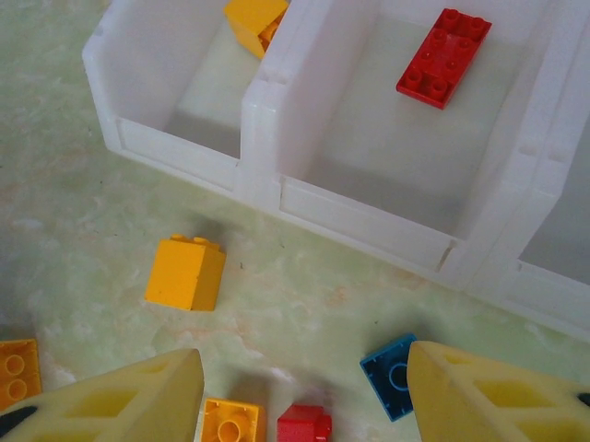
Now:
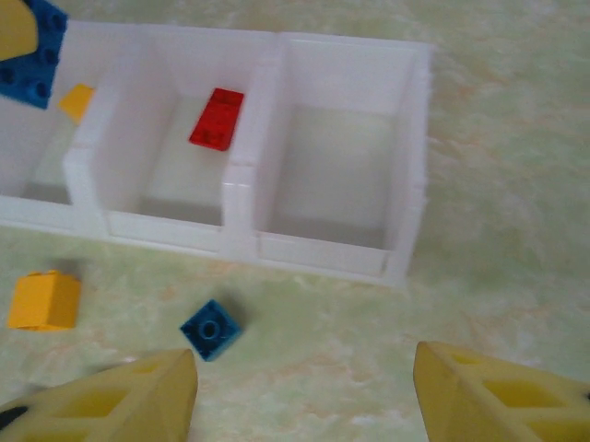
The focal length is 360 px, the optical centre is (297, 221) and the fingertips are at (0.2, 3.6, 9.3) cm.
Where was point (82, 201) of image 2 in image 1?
[255, 157]
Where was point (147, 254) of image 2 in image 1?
[314, 238]
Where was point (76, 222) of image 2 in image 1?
[240, 183]
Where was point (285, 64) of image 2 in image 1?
out of view
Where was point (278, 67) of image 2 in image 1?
out of view
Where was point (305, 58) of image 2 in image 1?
out of view
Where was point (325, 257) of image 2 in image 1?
out of view
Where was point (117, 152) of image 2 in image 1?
[309, 92]
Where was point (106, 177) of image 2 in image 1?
[291, 128]
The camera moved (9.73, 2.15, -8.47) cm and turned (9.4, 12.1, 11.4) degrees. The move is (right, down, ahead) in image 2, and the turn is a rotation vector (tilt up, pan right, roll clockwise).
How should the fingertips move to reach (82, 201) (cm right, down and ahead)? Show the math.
Same point in image 1: (255, 157)
Lens distortion: small
Corrected for the turn = (255, 157) rotated by (-9.4, -12.1, -11.4) degrees = (170, 232)
Disparity in x = 170 - 82 = 88 px
Pixels from centre = 170 - 297 = -127 px
Depth = (focal length × move right - pixels from centre × move ahead) / disparity = (360 × 9.73 - (-127) × (-8.47)) / 88 = (3502.8 - 1075.69) / 88 = 2427.11 / 88 = 27.6 cm
Right of the camera ≈ -16.7 cm
Down from the camera ≈ -1.6 cm
Offset = (right, down, depth) - fingertips = (-16.7, -1.6, 27.6) - (0.2, 3.6, 9.3) = (-16.9, -5.2, 18.3) cm
Between the fingers? no
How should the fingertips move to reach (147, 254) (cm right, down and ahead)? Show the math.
Same point in image 1: (314, 238)
Lens distortion: small
Corrected for the turn = (314, 238) rotated by (-9.4, -12.1, -11.4) degrees = (247, 302)
Disparity in x = 247 - 147 = 100 px
Pixels from centre = 247 - 297 = -50 px
Depth = (focal length × move right - pixels from centre × move ahead) / disparity = (360 × 9.73 - (-50) × (-8.47)) / 100 = (3502.8 - 423.5) / 100 = 3079.3 / 100 = 30.8 cm
Right of the camera = (x - centre x) × depth / focal length = (147 - 297) × 30.8 / 360 = -12.8 cm
Down from the camera = (y - centre y) × depth / focal length = (254 - 221) × 30.8 / 360 = 2.8 cm
Offset = (right, down, depth) - fingertips = (-12.8, 2.8, 30.8) - (0.2, 3.6, 9.3) = (-13.0, -0.8, 21.5) cm
Between the fingers? no
